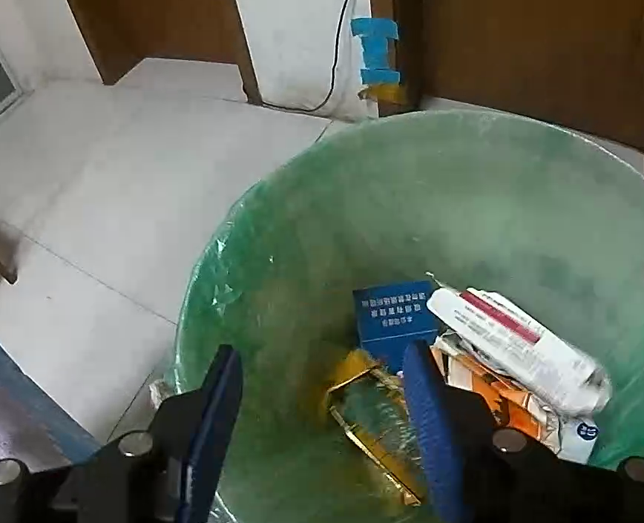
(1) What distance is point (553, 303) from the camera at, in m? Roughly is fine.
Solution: 0.28m
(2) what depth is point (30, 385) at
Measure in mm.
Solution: 266mm
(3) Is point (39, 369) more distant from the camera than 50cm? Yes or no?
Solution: Yes
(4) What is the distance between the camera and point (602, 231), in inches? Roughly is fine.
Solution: 9in
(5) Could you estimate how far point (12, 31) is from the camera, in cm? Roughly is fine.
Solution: 171cm
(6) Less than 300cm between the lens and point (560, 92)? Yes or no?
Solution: Yes
